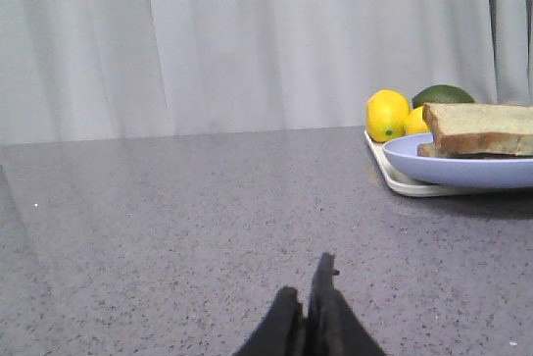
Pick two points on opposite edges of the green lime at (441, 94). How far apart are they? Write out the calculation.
Physical size ≈ 6.8 cm
Opposite edges: (414, 97), (467, 92)
Apparent size = √((467 − 414)² + (97 − 92)²) = 53 px
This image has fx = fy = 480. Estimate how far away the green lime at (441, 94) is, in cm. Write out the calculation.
Distance = focal length × physical size / apparent size = 480 × 6.8 / 53 = 61.6 cm
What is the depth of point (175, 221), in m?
0.45
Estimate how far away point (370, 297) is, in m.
0.31
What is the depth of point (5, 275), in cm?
37.4
